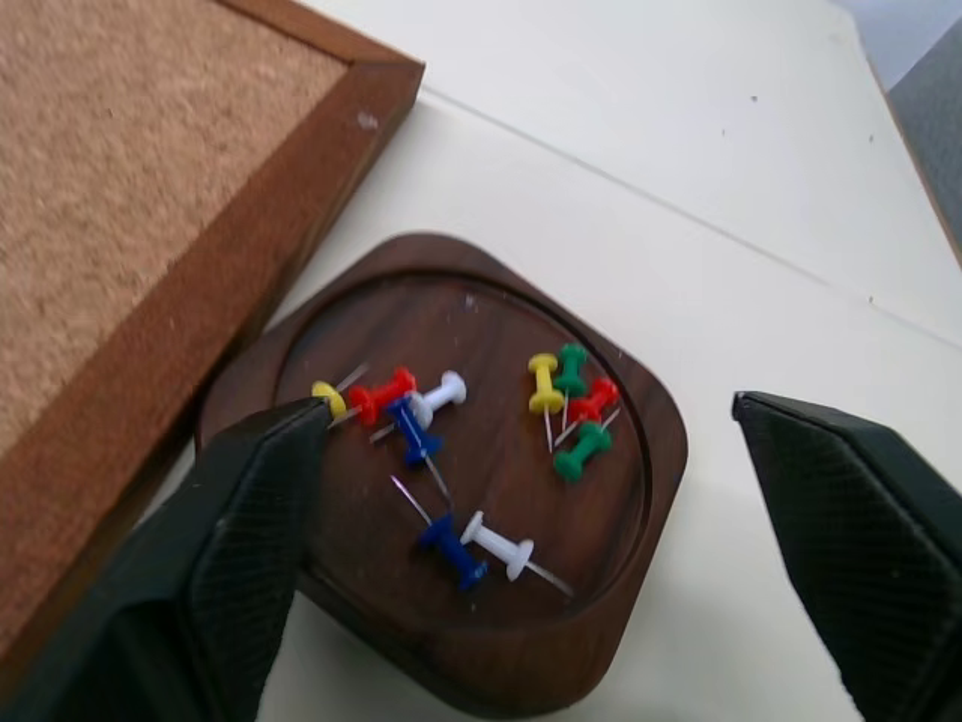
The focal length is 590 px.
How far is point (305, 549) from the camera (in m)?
0.092
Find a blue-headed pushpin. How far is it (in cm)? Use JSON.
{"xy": [439, 537], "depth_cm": 11.1}
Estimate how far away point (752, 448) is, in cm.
9.9
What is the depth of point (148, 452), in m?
0.096
